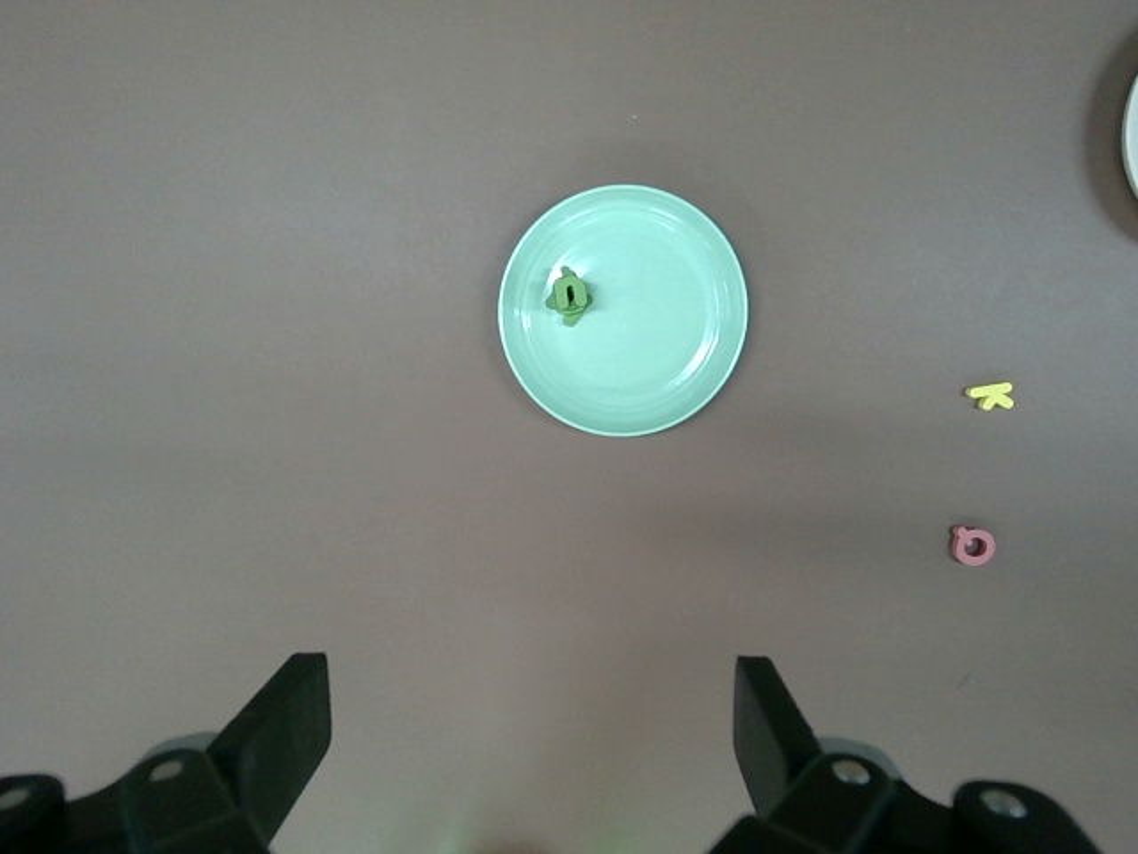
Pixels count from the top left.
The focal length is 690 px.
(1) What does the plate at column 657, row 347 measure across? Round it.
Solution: 20 cm, roughly.
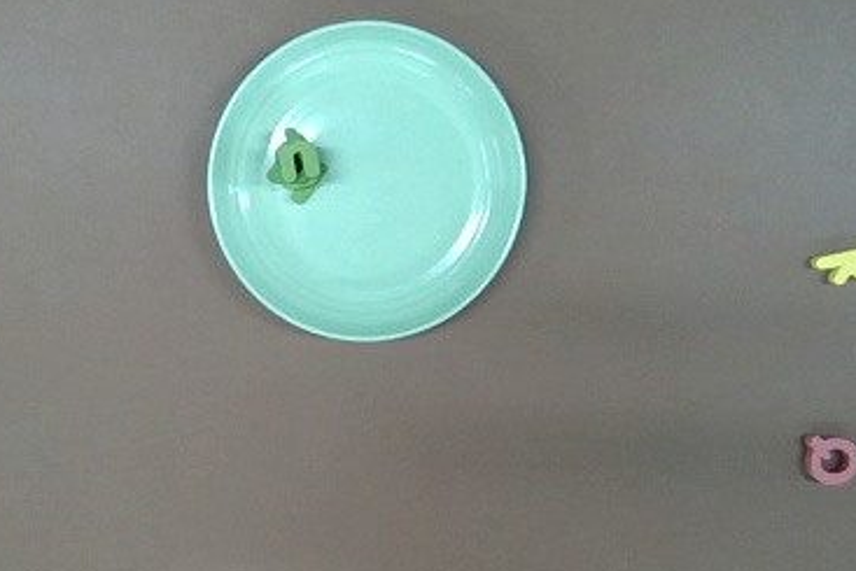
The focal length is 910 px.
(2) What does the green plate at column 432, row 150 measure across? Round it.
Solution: 20 cm, roughly.
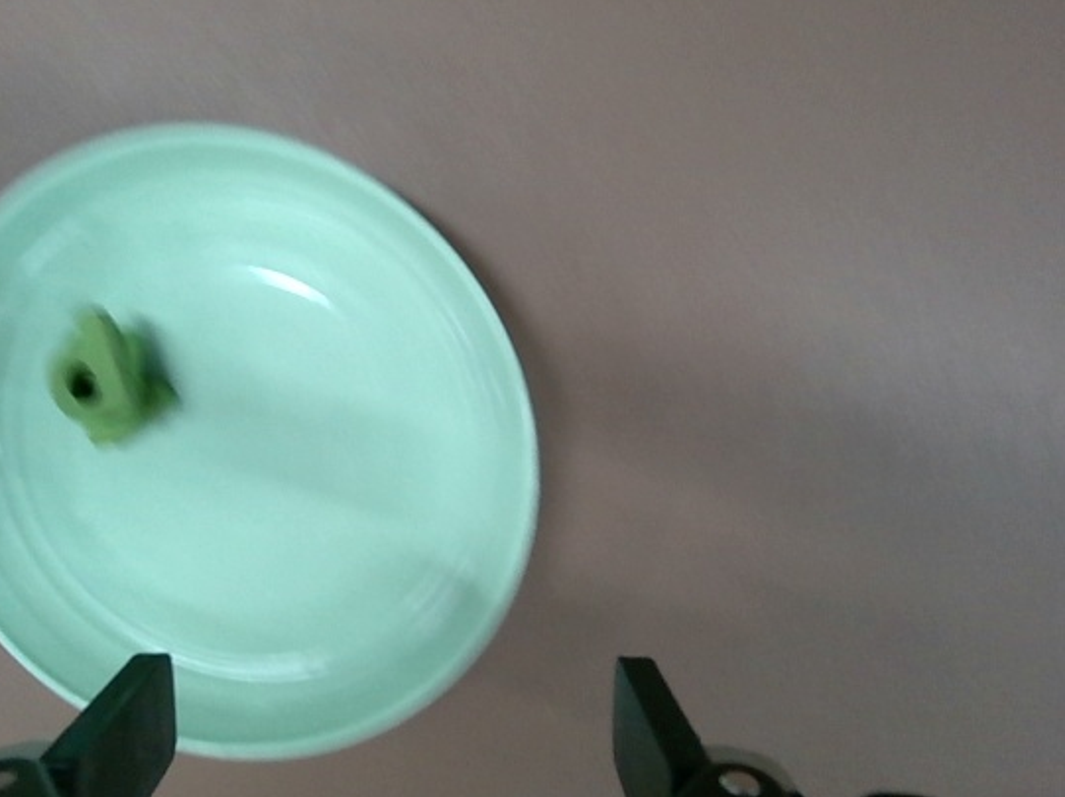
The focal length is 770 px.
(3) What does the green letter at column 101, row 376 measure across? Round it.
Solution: 4 cm, roughly.
